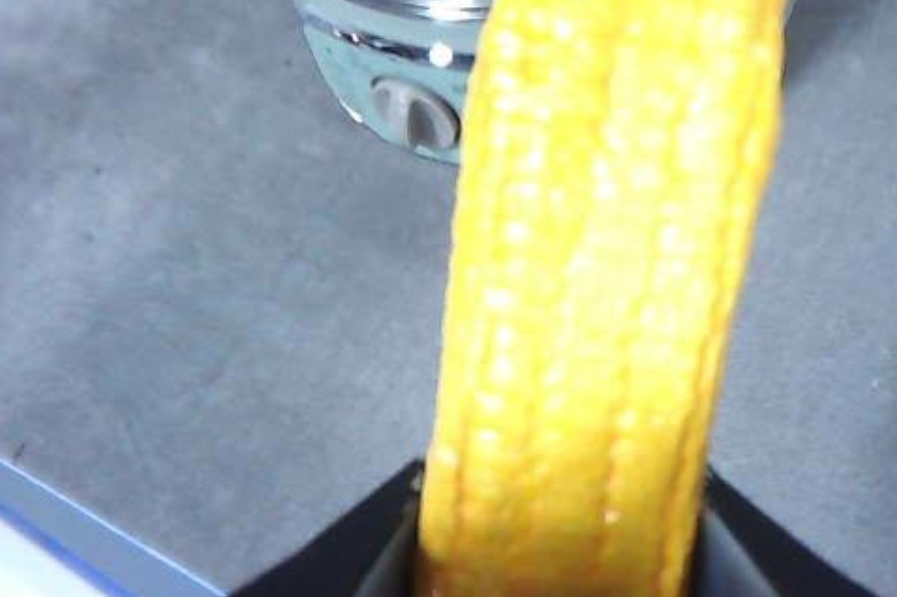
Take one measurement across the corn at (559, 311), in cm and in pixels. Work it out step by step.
True span ≈ 3.3 cm
Edges: (447, 298), (729, 331)
Apparent span = √((729 − 447)² + (331 − 298)²) = 284 px
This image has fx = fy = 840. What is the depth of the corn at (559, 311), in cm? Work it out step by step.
Depth = focal length × true span / apparent span = 840 × 3.3 / 284 = 9.8 cm
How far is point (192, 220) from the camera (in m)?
0.45
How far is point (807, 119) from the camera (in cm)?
42.0
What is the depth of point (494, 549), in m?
0.10
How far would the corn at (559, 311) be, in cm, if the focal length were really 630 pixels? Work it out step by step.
Depth = focal length × true span / apparent span = 630 × 3.3 / 284 = 7.3 cm
